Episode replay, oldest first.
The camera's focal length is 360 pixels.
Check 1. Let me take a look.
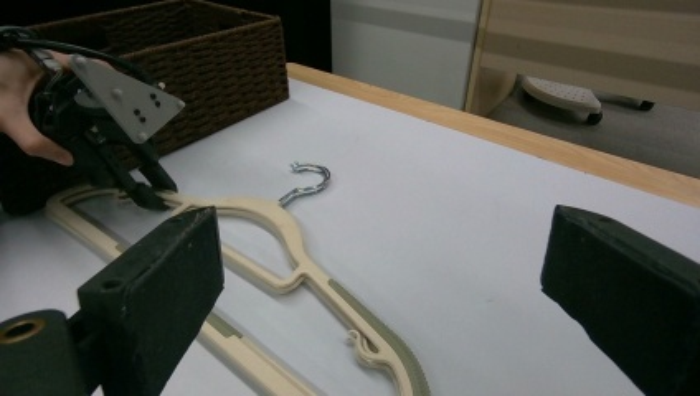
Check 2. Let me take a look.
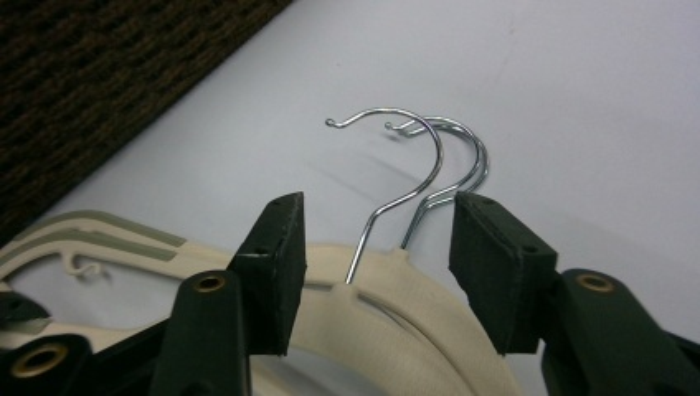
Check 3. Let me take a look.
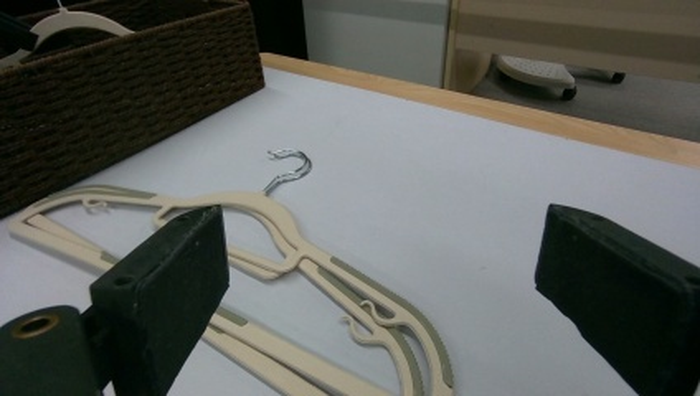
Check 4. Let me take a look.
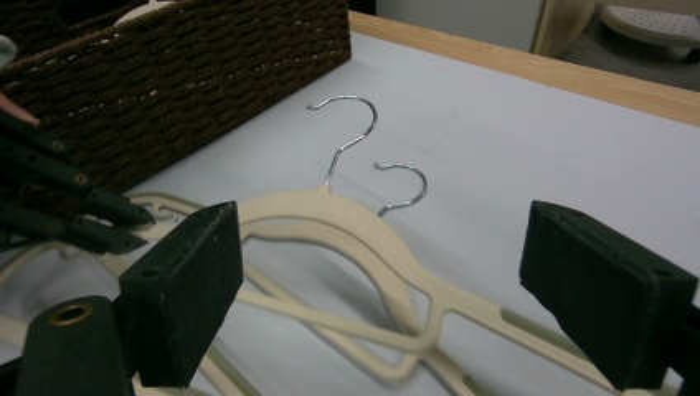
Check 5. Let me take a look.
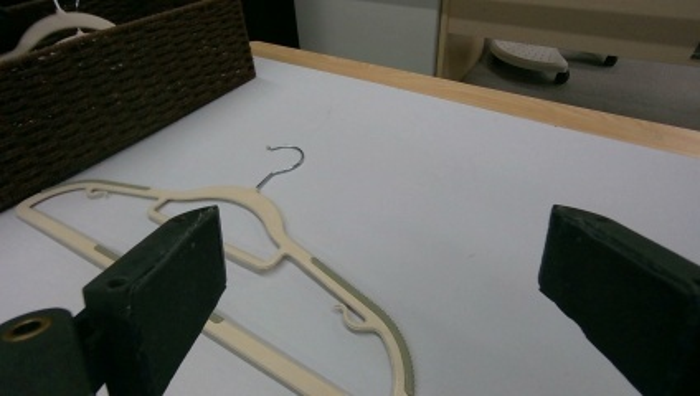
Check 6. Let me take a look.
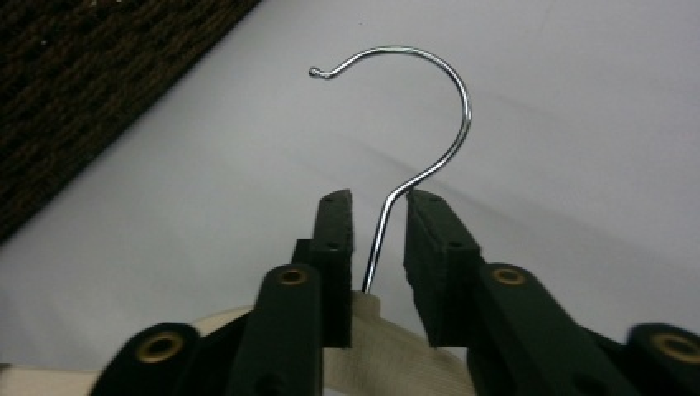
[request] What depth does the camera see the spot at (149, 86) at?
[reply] 219 millimeters
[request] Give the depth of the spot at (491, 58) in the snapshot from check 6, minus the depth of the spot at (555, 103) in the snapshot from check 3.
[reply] -1480 millimeters
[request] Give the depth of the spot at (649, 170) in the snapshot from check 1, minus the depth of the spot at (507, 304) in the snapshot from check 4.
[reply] 206 millimeters
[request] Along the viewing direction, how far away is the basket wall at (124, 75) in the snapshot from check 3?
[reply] 391 millimeters
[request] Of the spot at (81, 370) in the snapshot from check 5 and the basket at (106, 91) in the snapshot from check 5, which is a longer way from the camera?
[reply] The basket at (106, 91) in the snapshot from check 5
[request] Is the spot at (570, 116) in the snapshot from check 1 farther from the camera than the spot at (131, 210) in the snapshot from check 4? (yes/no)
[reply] Yes
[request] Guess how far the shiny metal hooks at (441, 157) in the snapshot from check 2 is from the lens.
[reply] 181 millimeters
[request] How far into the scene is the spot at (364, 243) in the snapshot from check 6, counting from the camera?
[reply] 153 millimeters
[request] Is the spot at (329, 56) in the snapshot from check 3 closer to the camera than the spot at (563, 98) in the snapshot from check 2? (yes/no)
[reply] No
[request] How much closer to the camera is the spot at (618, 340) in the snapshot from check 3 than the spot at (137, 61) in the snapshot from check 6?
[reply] 137 millimeters
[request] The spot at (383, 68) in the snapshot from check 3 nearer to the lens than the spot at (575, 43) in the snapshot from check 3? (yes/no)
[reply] No
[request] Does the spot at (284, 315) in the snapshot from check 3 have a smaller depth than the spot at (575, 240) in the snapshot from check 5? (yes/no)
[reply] No
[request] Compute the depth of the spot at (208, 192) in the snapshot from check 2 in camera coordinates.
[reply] 205 millimeters
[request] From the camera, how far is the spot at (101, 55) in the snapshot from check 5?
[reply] 375 millimeters
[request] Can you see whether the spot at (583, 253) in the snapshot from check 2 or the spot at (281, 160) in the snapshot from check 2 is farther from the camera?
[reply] The spot at (281, 160) in the snapshot from check 2
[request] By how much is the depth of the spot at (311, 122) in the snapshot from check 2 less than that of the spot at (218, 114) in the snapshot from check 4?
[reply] 133 millimeters
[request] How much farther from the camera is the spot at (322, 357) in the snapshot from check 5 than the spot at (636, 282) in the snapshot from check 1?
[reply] 159 millimeters
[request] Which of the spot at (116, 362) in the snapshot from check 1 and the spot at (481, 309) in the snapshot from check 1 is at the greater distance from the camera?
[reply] The spot at (481, 309) in the snapshot from check 1
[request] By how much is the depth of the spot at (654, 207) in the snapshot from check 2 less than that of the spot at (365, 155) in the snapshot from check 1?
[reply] 290 millimeters
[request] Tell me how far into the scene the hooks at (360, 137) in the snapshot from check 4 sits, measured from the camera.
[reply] 337 millimeters
